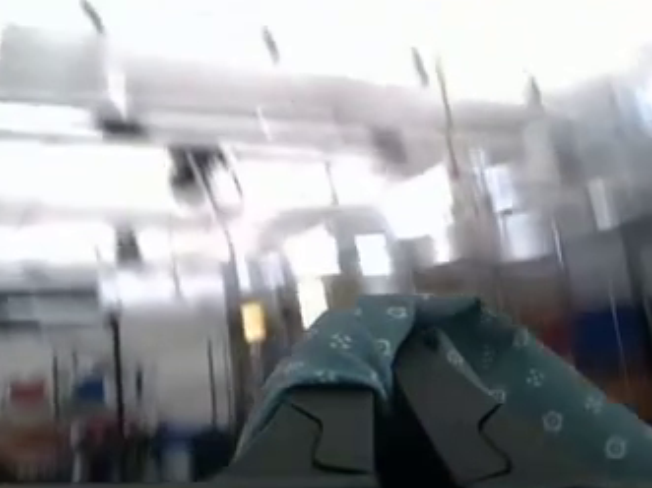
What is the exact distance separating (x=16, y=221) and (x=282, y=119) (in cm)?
177.1

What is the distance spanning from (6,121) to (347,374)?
3398mm

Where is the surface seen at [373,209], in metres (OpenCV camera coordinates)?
(0.313, -0.227, 4.227)

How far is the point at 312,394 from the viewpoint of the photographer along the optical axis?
0.08 metres

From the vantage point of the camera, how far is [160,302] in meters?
4.01

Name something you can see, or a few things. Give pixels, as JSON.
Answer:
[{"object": "teal garment", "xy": [524, 374]}]

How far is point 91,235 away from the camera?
4.03 meters

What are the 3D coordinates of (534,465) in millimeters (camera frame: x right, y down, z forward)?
(20, 22, 62)

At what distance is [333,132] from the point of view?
3719 millimetres

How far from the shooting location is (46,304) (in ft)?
12.60

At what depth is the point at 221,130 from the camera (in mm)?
3494

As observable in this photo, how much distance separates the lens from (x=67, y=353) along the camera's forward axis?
148.87 inches

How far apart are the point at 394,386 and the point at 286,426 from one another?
0.02 m

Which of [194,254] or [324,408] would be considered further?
[194,254]

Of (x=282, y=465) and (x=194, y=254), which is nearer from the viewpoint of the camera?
(x=282, y=465)

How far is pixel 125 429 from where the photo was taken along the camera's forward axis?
12.133ft

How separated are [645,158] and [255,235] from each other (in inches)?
94.83
